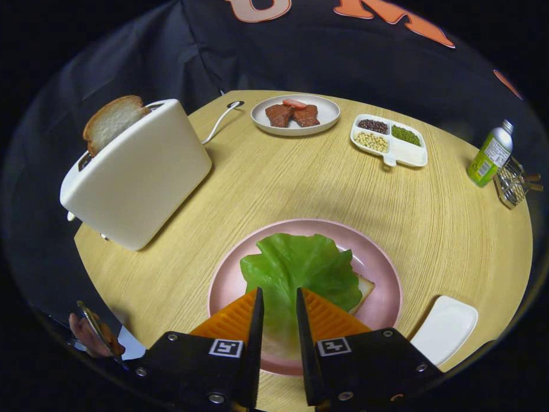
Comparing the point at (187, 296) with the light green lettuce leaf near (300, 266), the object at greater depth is the point at (187, 296).
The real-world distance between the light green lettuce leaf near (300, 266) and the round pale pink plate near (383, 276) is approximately one hundred one millimetres.
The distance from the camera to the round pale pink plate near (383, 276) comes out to one hundred seventy-four millimetres.
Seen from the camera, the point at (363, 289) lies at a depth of one hundred sixty-seven millimetres.
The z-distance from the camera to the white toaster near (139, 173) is one hundred ninety-nine millimetres.
